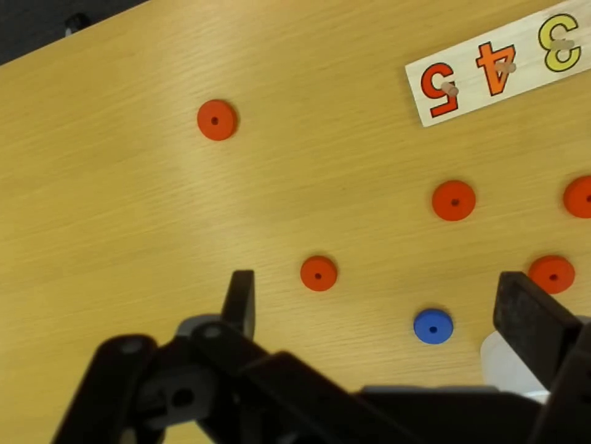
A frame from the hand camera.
The estimated depth of the spot at pixel (308, 62) from the camera is 395 millimetres.
Measured from the camera, the spot at pixel (486, 177) is 404 millimetres away.
Relative to the camera, the spot at pixel (47, 419) is deeper than the spot at pixel (18, 285) by 84 millimetres.
The spot at pixel (194, 285) appears at a camera distance of 504 millimetres.
The spot at pixel (373, 221) appears at a camera distance of 438 millimetres.
The spot at pixel (170, 69) has a depth from the camera of 418 millimetres.
The 3D distance between the spot at pixel (170, 69) and the spot at pixel (18, 285) comes to 341 millimetres.
